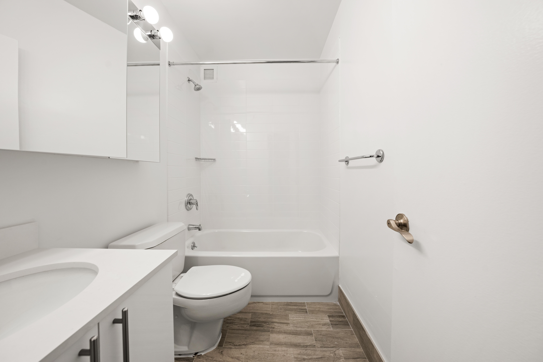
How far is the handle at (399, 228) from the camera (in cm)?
62.5
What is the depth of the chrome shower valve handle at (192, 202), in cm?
197.5
